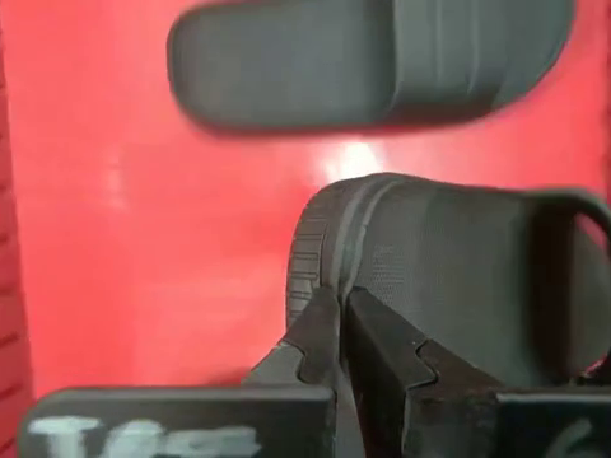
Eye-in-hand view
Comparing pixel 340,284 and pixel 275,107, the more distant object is pixel 275,107.
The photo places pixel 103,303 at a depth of 27.1 centimeters.
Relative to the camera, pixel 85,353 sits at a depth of 27.1 centimeters.
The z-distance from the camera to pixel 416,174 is 27.9 centimeters.
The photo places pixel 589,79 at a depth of 26.7 centimeters.
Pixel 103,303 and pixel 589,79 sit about 35.1 centimeters from each other.
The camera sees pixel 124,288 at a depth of 27.1 centimeters.
